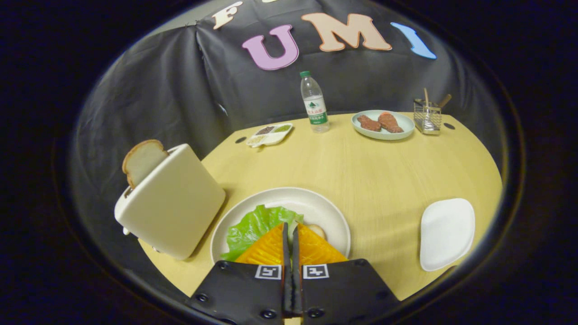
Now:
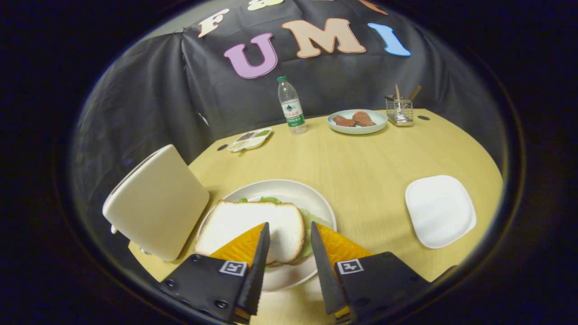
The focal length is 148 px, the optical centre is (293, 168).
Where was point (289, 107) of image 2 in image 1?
[312, 104]
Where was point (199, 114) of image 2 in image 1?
[218, 104]
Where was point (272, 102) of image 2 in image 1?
[294, 94]
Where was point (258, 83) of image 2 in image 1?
[278, 74]
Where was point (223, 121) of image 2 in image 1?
[242, 112]
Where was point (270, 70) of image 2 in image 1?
[291, 62]
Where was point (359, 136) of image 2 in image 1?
[383, 142]
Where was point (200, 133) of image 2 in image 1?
[218, 123]
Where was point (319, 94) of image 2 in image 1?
[344, 90]
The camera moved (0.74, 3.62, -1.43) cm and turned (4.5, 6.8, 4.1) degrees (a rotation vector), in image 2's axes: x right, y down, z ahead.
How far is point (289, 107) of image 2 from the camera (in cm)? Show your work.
Same point in image 1: (312, 104)
Lens distortion: too large to triangulate
Estimated depth ≈ 46.6 cm
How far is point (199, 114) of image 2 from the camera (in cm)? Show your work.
Same point in image 1: (218, 104)
Lens distortion: too large to triangulate
Estimated depth ≈ 78.3 cm
